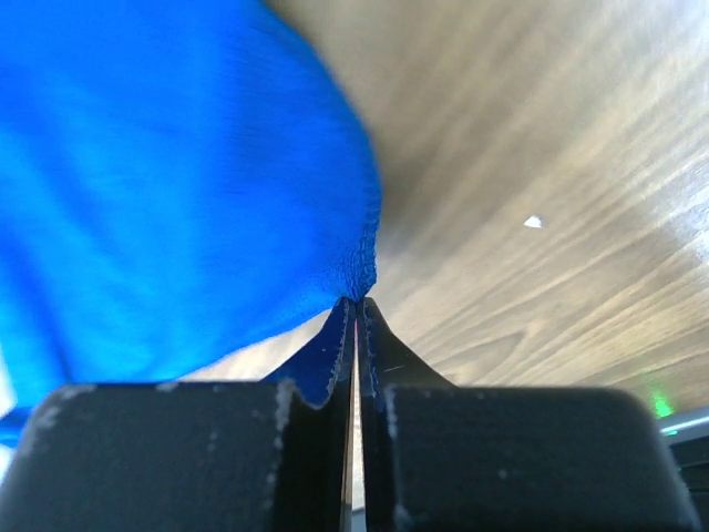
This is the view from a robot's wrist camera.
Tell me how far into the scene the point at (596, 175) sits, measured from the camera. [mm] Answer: Roughly 142 millimetres from the viewpoint.
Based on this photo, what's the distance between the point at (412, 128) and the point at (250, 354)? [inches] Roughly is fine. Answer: Somewhere around 7 inches.
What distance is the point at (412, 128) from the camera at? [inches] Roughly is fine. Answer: Around 6 inches.
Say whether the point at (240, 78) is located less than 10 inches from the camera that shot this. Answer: Yes.
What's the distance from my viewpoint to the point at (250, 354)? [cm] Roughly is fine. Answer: Roughly 25 centimetres.
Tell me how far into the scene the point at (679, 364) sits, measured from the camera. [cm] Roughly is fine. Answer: The depth is 18 centimetres.
